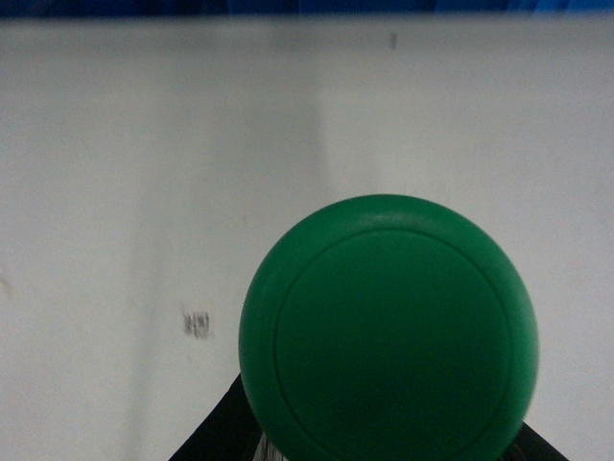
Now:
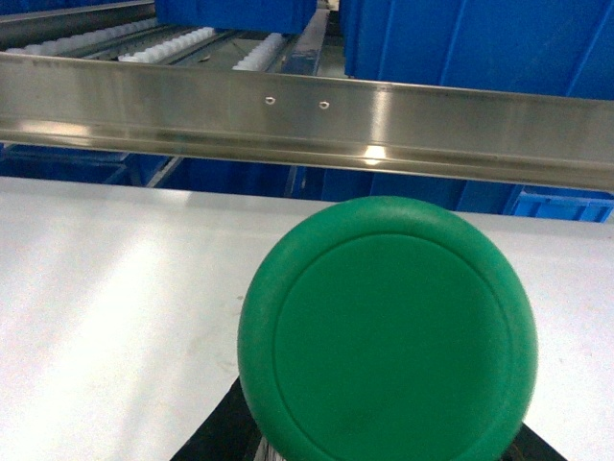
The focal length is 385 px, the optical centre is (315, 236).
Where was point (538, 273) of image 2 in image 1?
[517, 127]
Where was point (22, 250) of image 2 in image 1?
out of view
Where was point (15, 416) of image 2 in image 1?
out of view
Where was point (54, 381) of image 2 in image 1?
out of view
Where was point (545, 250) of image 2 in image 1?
[538, 82]
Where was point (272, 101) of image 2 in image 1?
out of view
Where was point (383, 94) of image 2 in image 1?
out of view
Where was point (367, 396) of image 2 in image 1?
moved
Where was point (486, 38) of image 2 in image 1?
out of view
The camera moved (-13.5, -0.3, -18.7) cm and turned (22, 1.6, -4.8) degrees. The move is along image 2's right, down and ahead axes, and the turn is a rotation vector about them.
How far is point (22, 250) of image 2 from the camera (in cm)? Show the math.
Same point in image 1: out of view, so can't triangulate
Estimated depth ≈ 42.9 cm
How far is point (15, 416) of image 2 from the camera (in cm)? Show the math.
Same point in image 1: out of view, so can't triangulate
Estimated depth ≈ 30.3 cm
